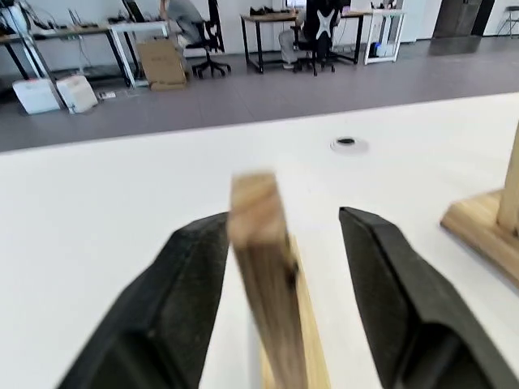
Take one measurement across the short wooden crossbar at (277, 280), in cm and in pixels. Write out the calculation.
Actual span ≈ 1.6 cm
Opposite edges: (245, 288), (297, 276)
Apparent span = √((297 − 245)² + (288 − 276)²) = 53 px
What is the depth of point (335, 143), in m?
0.415
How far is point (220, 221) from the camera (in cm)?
8.6
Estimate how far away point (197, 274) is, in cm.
6.9
